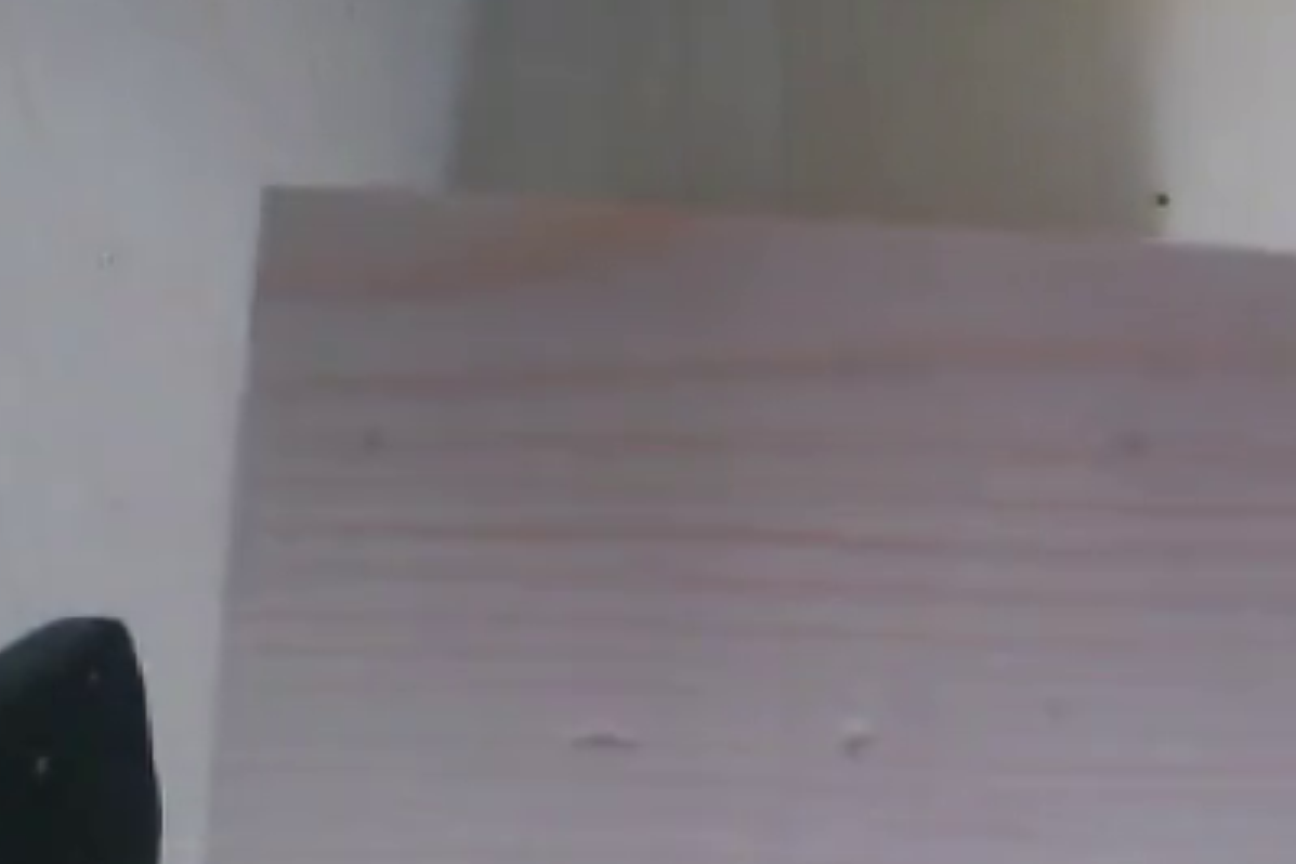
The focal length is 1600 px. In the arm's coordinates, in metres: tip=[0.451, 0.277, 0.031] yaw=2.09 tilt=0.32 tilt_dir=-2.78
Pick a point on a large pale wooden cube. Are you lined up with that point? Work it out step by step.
Large pale wooden cube: pixel (911, 540)
Spot straight below the gripper: (796, 725)
Offset right in the picture ≈ 0.004 m
Offset up in the picture ≈ 0.019 m
Picture right, in the arm's axes = (cos(yaw), sin(yaw)) = (cos(2.09), sin(2.09)) = (-0.496, 0.868)
Picture up, in the arm's axes = (-sin(yaw), cos(yaw)) = (-0.868, -0.496)
Move = offset right × picture right + offset up × picture up = 0.004 × (-0.496, 0.868) + 0.019 × (-0.868, -0.496) = (-0.018, -0.006) m
New position = tip + move = (0.451, 0.277) + (-0.018, -0.006) = (0.433, 0.271) m
Distance to move = √((-0.018)² + (-0.006)²) = 0.019 m
Lined up (within 0.02 m)? 0.019 < 0.02, so yes
